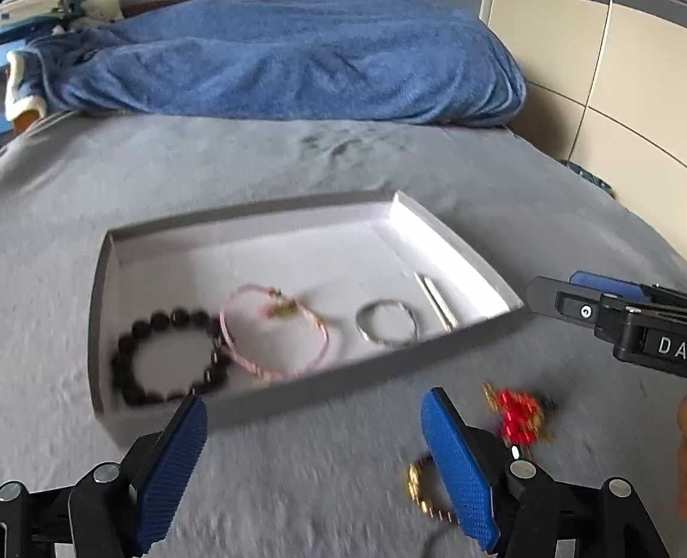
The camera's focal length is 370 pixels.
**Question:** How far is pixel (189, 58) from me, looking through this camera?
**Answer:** 0.708 m

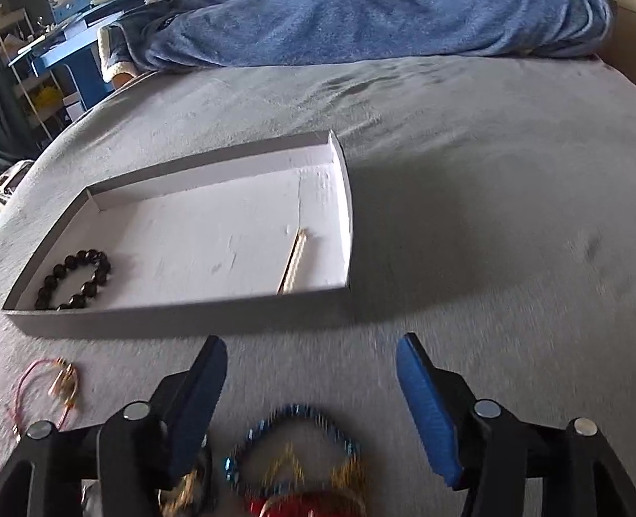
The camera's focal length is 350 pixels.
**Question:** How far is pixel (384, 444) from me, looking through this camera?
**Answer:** 0.148 m

